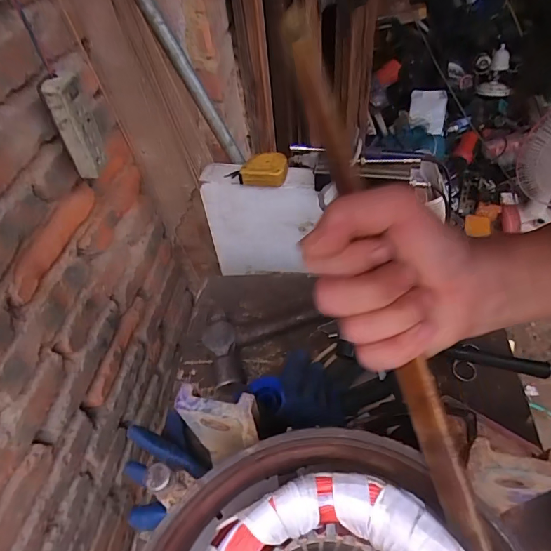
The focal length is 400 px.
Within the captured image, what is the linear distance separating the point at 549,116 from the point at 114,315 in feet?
4.78

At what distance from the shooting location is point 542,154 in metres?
1.31

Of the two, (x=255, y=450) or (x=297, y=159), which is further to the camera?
(x=297, y=159)

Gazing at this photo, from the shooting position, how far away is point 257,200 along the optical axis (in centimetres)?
68.0

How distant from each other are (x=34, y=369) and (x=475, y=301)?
56.8cm

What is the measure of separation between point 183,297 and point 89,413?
42.8 centimetres

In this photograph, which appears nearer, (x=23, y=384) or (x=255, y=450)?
(x=255, y=450)

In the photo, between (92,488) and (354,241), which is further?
(92,488)

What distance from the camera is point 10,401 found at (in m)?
0.53

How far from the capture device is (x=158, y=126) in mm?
753

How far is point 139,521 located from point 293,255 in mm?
475

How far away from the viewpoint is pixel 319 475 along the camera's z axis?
241mm

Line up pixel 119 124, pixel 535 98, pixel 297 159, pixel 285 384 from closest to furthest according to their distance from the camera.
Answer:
1. pixel 285 384
2. pixel 297 159
3. pixel 119 124
4. pixel 535 98

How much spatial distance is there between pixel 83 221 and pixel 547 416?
1.37 meters

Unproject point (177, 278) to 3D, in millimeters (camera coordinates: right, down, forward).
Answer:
(-247, 7, 1028)

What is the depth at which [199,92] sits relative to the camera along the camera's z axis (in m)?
0.64

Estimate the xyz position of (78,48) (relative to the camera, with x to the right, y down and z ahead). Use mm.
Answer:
(-299, -346, 623)

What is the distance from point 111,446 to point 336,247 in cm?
72.1

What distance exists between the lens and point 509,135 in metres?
1.75

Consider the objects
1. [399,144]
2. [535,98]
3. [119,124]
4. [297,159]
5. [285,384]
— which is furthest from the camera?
[535,98]

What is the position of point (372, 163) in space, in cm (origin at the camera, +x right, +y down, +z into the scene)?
(14.6, -16.7, 59.3)

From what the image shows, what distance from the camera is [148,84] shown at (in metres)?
0.69

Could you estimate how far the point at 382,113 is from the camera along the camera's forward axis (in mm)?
1809
